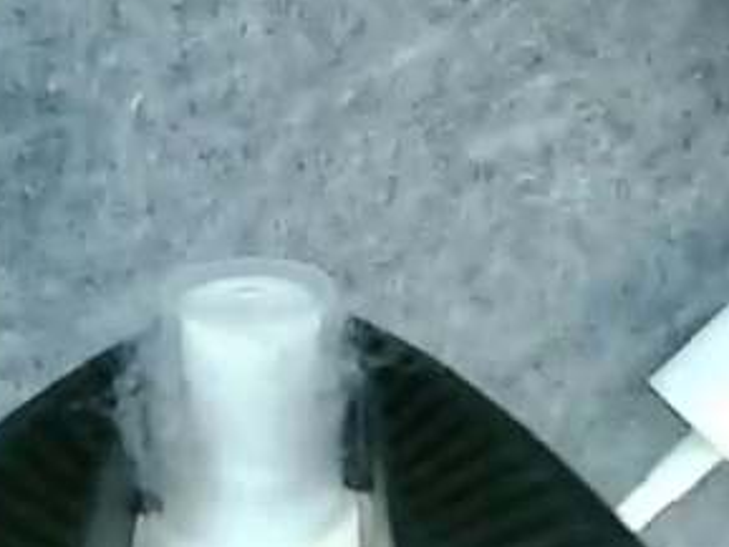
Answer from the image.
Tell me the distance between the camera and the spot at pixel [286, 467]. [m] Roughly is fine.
About 0.13 m.
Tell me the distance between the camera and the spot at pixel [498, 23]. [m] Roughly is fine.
About 0.16 m.
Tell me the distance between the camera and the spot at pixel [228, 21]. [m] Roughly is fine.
About 0.15 m.
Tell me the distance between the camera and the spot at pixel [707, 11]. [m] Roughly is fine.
About 0.16 m.
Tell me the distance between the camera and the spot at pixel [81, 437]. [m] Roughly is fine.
About 0.11 m.
